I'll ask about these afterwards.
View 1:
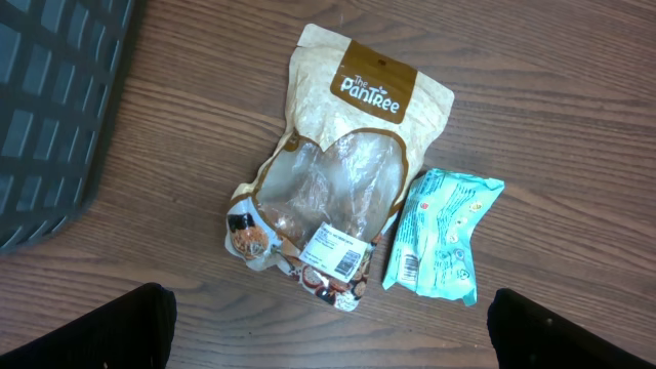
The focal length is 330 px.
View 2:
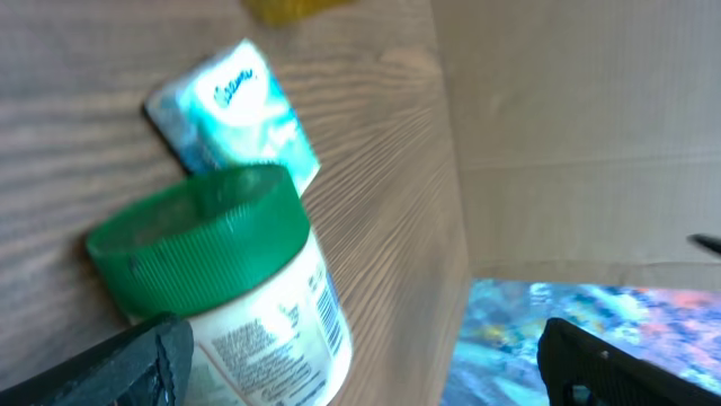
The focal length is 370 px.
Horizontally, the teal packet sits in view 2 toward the left.
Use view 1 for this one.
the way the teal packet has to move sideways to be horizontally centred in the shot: left.
